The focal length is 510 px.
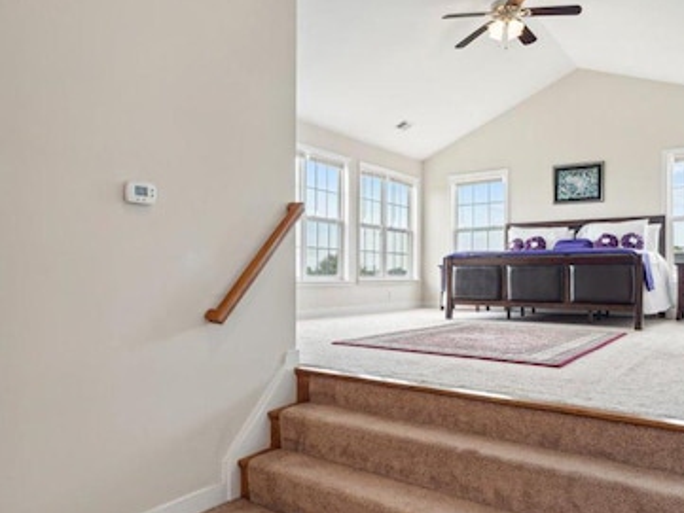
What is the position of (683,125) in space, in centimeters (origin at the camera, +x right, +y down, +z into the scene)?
(415, -160, 687)

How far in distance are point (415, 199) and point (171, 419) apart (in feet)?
23.2

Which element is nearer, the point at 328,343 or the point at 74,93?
the point at 74,93

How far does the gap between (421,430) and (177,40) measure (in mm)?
1951

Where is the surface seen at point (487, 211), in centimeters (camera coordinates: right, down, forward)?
(221, -70, 829)

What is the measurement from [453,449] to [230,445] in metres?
0.99

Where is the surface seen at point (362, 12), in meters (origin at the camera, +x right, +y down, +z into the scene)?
(0.16, -2.29, 4.93)

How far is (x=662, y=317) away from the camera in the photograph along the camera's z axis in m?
6.66

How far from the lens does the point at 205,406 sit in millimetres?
2167

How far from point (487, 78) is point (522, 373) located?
5.14m

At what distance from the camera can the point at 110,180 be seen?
181 cm

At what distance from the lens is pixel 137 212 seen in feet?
6.22

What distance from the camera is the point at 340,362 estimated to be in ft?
10.1

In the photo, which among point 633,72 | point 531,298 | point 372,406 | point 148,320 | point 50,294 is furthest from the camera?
point 633,72

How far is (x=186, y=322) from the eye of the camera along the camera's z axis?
6.82 ft

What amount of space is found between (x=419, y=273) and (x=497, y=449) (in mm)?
6742

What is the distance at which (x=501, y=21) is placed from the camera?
502cm

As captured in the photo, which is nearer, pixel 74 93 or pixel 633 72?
pixel 74 93

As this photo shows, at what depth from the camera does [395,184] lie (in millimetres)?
8222

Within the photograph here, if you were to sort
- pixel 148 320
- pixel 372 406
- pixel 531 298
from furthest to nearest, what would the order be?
1. pixel 531 298
2. pixel 372 406
3. pixel 148 320

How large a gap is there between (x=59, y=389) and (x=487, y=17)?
17.4 ft

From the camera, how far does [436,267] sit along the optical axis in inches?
341

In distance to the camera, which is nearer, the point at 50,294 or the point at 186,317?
the point at 50,294
